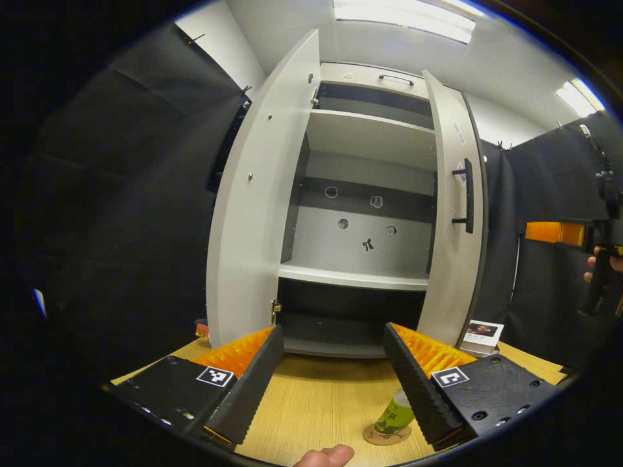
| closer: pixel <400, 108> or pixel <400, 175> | pixel <400, 108> |
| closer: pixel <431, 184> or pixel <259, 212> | pixel <259, 212> |
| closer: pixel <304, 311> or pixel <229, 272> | pixel <229, 272> |
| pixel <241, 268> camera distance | 0.22 metres |
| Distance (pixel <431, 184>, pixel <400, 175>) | 0.13 metres |
